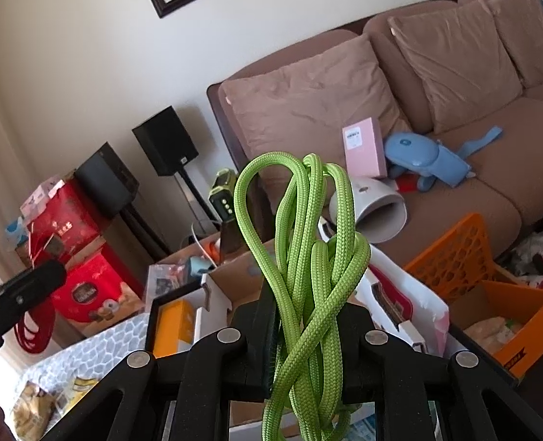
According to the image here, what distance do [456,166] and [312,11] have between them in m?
0.894

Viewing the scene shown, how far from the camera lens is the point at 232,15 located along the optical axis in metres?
1.009

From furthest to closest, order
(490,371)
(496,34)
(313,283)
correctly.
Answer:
(496,34), (313,283), (490,371)

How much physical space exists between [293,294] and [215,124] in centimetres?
119.9

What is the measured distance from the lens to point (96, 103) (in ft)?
3.520

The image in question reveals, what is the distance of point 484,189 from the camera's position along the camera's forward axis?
629 millimetres

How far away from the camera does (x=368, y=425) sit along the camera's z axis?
7.44 inches

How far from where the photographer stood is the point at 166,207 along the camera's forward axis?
130.2 centimetres

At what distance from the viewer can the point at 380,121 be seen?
0.892m

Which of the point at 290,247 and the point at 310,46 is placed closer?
the point at 290,247

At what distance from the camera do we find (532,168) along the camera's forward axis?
1.878 feet

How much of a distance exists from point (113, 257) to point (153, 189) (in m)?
0.445

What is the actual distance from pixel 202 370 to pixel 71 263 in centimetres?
106.9

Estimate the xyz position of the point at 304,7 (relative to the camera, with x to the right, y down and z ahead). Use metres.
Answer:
(0.118, -0.895, 1.020)

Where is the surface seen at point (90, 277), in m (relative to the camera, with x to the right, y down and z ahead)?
(-0.600, 0.196, 0.848)

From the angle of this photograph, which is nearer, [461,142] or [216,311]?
[216,311]

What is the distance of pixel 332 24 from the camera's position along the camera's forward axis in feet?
3.482

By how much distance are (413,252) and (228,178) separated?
1.569 feet

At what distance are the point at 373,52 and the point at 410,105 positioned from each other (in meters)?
0.242

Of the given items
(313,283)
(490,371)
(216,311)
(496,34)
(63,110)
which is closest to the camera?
(490,371)

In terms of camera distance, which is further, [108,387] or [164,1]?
[164,1]

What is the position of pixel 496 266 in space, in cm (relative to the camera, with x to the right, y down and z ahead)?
(52.1, 11.9, 54.9)

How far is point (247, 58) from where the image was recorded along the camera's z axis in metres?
1.094
